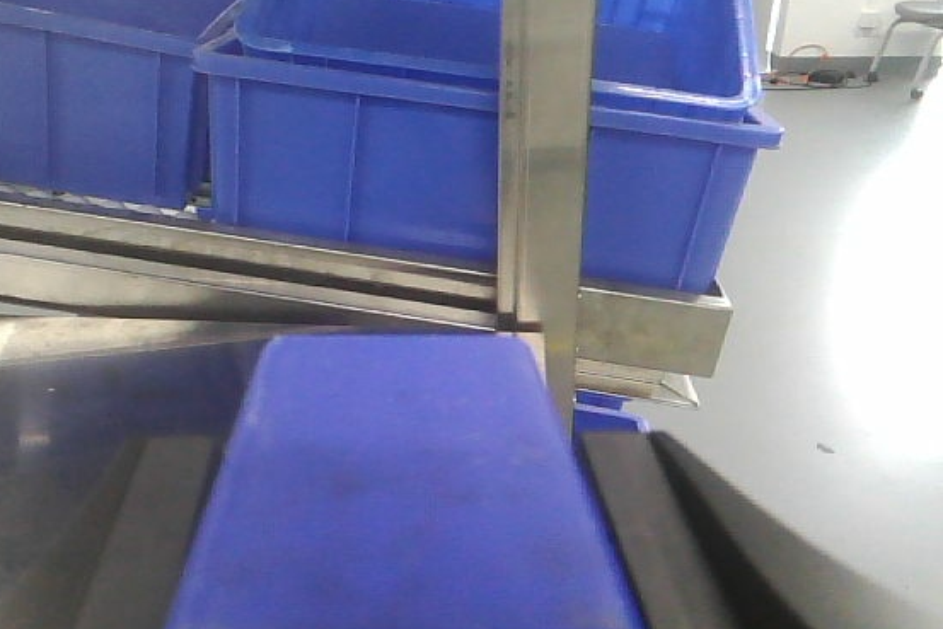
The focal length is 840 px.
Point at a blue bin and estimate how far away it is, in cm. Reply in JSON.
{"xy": [16, 63], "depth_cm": 73.5}
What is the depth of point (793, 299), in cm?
220.4
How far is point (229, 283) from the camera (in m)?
0.699
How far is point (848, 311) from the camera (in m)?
2.127
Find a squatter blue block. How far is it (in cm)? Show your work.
Pixel: (403, 541)
Edge pixels: (203, 517), (601, 517)
Size in the image = 601 - 203 = 398 px
Real size ≈ 4.1 cm
Depth = focal length × real size / size in the image = 840 × 4.1 / 398 = 8.7 cm
